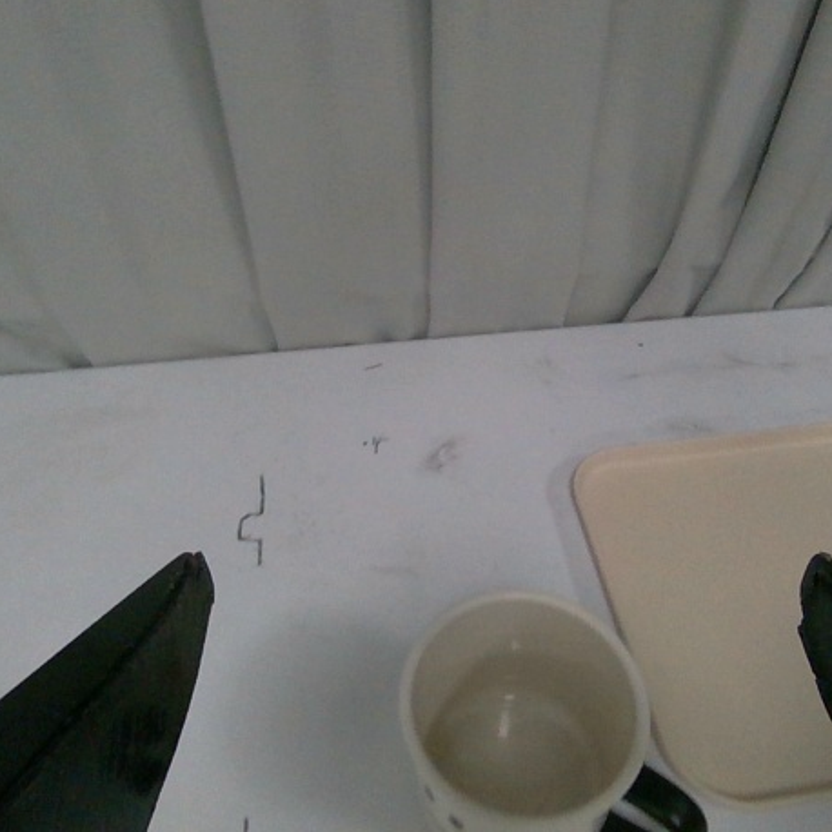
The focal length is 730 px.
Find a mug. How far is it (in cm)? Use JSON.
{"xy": [524, 709], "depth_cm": 35.9}
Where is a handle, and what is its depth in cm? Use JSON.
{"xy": [653, 794], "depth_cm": 26.3}
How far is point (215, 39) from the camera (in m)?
0.379
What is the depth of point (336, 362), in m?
0.568
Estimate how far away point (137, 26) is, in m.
0.376
